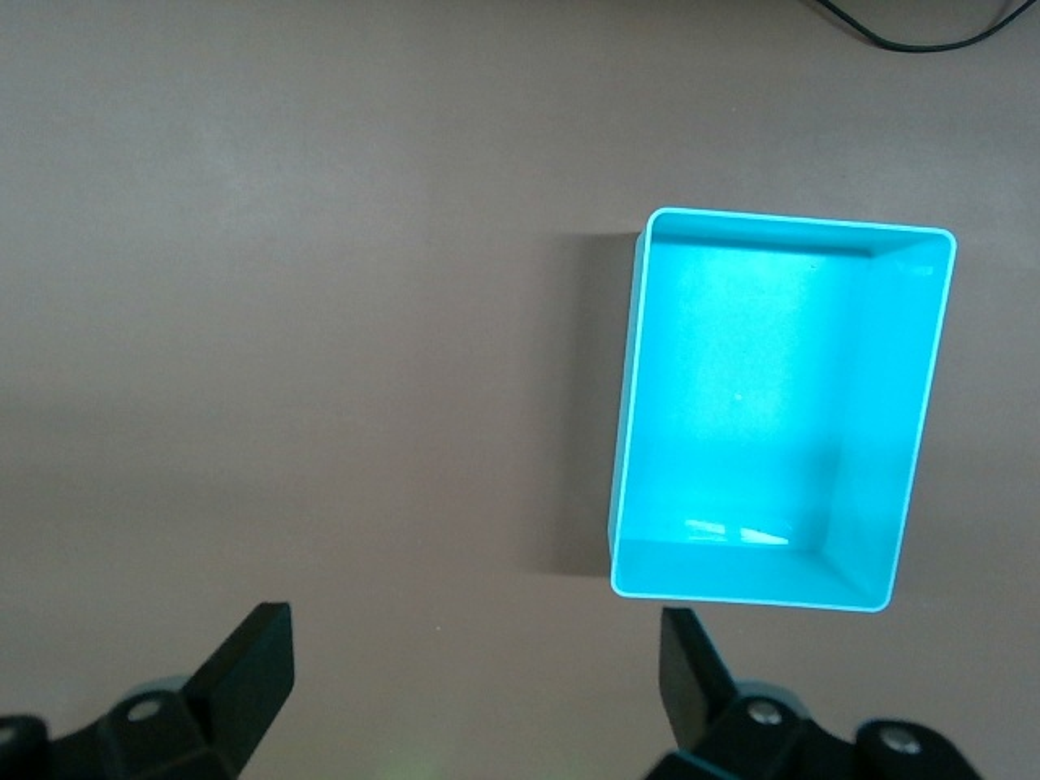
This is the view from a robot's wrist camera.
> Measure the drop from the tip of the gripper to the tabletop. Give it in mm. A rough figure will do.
451
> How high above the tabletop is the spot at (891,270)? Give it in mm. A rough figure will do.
29
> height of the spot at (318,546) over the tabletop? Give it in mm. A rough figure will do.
0
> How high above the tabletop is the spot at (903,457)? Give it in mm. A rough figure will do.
85
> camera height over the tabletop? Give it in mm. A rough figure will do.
601
